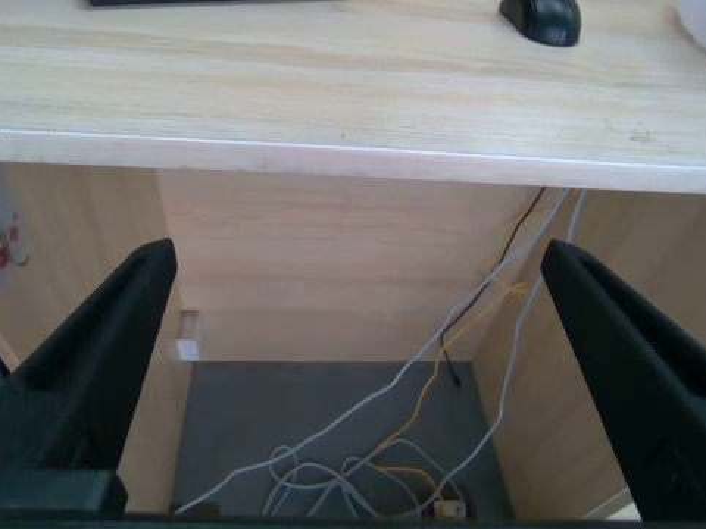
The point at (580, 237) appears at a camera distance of 915 mm.
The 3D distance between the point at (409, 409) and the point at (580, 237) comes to 590 mm.
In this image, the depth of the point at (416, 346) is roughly 1287 mm.
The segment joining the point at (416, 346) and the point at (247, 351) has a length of 437 mm.
